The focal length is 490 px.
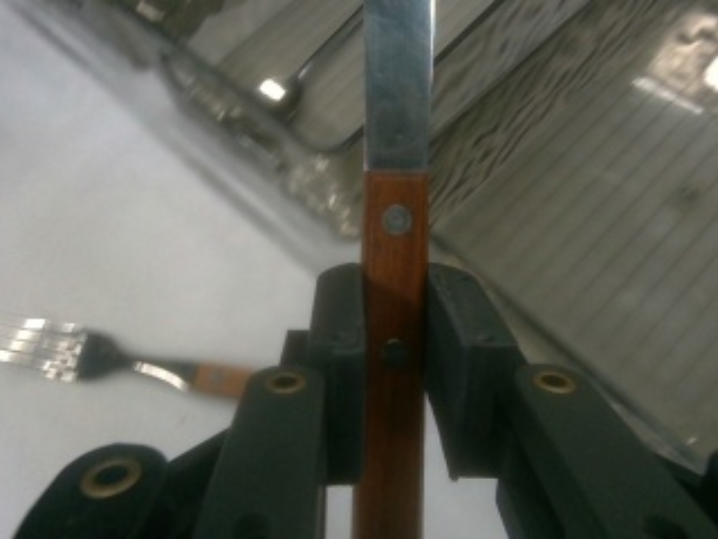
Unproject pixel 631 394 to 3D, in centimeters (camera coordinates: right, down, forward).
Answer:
(11.3, 5.1, 20.3)

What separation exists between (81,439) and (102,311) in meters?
0.06

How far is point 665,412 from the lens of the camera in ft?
0.65

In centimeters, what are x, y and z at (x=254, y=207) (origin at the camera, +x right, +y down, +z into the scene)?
(-5.5, -3.3, 25.6)

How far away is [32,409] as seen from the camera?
22.5 cm

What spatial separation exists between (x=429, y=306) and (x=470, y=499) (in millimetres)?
140

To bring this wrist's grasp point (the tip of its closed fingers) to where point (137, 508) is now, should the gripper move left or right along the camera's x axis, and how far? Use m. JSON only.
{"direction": "left", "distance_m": 0.029}

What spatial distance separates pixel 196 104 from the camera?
25.2 cm

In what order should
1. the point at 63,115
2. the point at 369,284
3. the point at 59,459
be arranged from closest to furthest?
1. the point at 369,284
2. the point at 59,459
3. the point at 63,115

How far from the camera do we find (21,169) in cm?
28.0

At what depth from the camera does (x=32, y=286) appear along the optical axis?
0.25 m

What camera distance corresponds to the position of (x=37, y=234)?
26.2cm

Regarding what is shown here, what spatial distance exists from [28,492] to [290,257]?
0.515ft

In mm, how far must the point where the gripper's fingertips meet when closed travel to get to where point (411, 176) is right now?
36

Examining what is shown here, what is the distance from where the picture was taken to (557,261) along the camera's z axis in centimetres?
22.7

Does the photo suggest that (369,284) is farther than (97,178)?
No

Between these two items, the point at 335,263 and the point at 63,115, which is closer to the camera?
the point at 335,263

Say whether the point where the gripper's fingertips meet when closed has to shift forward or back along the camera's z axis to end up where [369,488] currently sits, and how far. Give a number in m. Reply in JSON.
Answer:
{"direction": "back", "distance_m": 0.024}

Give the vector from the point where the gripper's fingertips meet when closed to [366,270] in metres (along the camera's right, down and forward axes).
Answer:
(-0.005, -0.006, -0.024)

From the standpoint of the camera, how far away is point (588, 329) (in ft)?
0.70

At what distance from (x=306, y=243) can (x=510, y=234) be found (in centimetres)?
9.9

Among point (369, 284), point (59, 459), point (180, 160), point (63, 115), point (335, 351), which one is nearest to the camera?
point (335, 351)

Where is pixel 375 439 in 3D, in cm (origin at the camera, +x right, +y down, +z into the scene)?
(0.3, 3.0, 8.8)

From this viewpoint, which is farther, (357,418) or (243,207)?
(243,207)

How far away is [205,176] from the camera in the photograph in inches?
10.50

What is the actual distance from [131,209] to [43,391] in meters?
0.10

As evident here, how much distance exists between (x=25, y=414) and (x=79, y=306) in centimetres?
5.5
